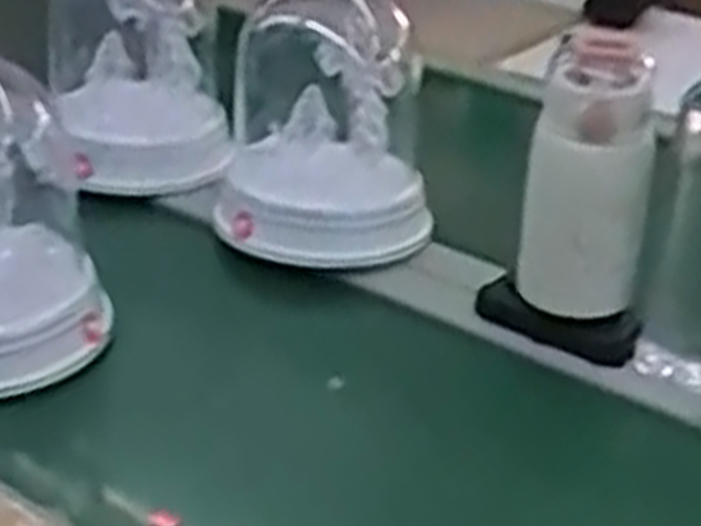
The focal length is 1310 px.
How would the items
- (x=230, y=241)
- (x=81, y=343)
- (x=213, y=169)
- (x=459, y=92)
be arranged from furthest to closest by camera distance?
(x=459, y=92), (x=213, y=169), (x=230, y=241), (x=81, y=343)

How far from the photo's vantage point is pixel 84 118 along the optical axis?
994 millimetres

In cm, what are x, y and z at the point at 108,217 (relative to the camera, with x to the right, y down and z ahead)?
(-17.7, -3.3, 96.6)

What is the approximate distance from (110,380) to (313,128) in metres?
0.25

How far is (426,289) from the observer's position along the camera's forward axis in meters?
0.92

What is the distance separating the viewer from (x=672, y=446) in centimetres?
85.3

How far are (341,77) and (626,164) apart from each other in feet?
0.88

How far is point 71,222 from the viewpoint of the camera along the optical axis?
33.73 inches

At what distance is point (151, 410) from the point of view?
0.87 m

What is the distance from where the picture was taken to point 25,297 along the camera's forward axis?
2.579ft

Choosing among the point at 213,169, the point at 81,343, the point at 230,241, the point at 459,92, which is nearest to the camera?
the point at 81,343

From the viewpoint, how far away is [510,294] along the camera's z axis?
2.781 feet

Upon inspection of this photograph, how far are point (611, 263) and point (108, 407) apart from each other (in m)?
0.33

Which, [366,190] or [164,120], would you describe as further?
[164,120]

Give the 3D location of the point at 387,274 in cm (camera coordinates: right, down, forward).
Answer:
(2.6, 0.8, 92.4)

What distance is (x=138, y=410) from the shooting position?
864 mm

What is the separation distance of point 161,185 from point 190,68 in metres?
0.10

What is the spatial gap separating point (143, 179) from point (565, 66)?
0.38 m

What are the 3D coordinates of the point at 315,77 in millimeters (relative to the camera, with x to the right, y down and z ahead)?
(-25, -132, 948)

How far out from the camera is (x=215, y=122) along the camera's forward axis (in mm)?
1051

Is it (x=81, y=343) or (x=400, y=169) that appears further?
(x=400, y=169)

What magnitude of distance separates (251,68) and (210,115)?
139 mm

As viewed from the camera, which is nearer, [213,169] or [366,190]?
[366,190]
